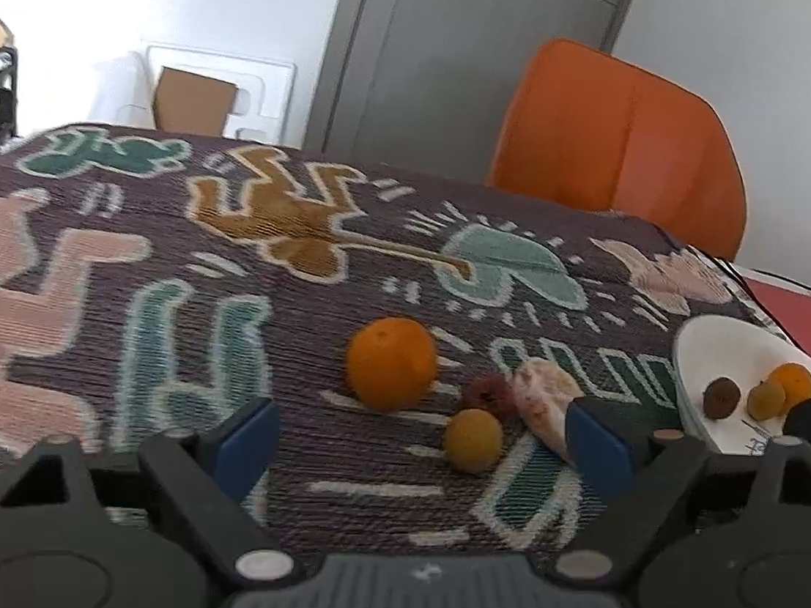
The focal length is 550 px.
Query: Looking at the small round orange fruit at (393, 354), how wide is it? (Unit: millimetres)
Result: 39 millimetres
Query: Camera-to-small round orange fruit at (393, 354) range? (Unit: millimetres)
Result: 230 millimetres
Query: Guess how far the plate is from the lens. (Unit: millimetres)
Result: 328 millimetres
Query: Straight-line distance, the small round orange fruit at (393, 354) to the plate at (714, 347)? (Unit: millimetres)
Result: 230 millimetres
